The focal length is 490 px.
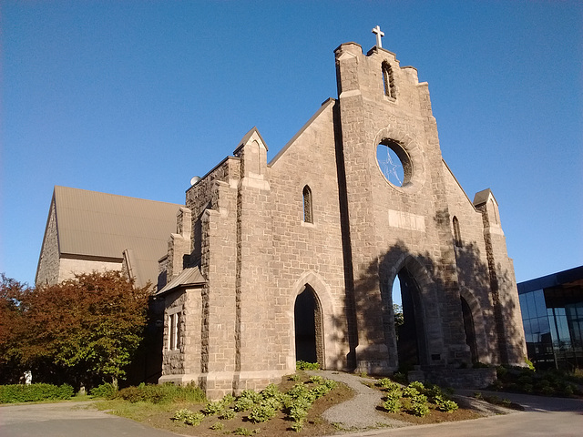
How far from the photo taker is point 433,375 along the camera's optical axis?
18422mm

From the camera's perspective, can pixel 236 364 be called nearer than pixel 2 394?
Yes

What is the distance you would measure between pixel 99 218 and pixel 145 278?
25.8ft

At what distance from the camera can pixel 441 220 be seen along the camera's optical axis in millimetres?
22125

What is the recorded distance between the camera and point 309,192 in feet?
65.9

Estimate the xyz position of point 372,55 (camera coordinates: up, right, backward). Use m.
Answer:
(7.72, 3.81, -22.95)

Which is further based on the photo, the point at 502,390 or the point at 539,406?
the point at 502,390

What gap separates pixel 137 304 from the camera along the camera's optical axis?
870 inches

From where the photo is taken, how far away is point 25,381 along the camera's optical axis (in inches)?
963

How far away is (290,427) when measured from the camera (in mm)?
11391

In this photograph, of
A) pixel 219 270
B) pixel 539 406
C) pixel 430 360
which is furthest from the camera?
pixel 430 360

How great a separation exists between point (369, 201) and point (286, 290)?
497 centimetres

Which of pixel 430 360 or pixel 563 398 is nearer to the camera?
pixel 563 398

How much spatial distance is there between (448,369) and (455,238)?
25.2 ft

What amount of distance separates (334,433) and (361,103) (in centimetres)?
1428

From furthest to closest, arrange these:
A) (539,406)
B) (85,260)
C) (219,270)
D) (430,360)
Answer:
(85,260) > (430,360) > (219,270) > (539,406)

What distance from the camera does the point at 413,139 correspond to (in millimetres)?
22922

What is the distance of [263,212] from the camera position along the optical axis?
17969 mm

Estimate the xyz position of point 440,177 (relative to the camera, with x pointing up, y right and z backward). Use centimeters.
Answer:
(189, 693, -2261)

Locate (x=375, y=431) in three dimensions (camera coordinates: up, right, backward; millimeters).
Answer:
(-4696, 1852, -10688)

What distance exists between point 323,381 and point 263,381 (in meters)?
2.11

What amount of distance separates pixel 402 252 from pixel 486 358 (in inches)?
292

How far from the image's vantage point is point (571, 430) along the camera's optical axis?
9.71 metres
